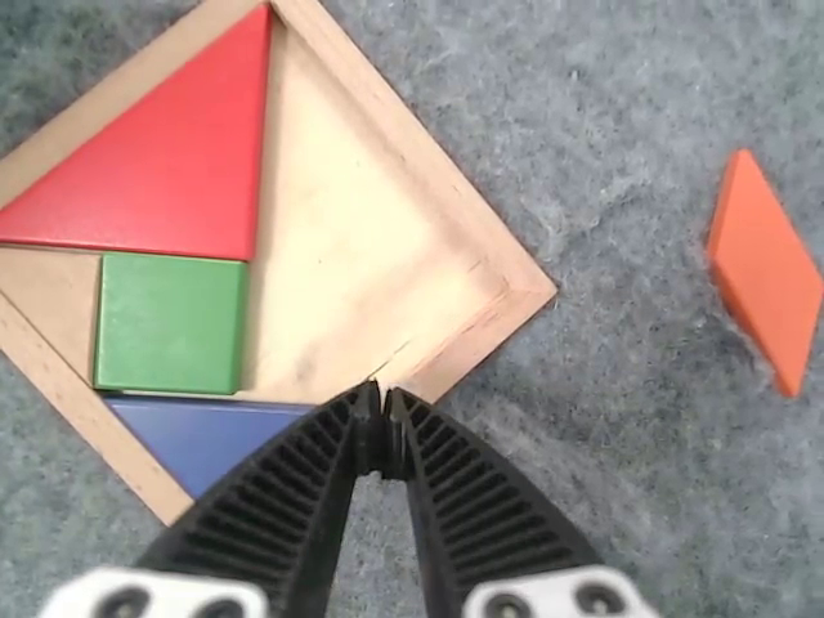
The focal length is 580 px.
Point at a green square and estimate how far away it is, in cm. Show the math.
Location: (171, 321)
Edges: (96, 320), (242, 330)
Size in pixels = sqrt((242 - 96)**2 + (330 - 320)**2) = 146 px
Real size ~ 3.8 cm
Depth = focal length * real size / size in pixels = 580 * 3.8 / 146 = 15.1 cm
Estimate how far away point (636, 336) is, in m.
0.177
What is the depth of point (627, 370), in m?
0.177
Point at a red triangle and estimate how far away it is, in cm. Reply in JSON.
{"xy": [169, 168], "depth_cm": 15.8}
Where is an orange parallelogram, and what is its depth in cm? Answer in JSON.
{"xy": [764, 285], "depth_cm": 17.5}
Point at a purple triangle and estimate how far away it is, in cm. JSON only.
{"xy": [219, 438], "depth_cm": 15.9}
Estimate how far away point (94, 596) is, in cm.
7.1
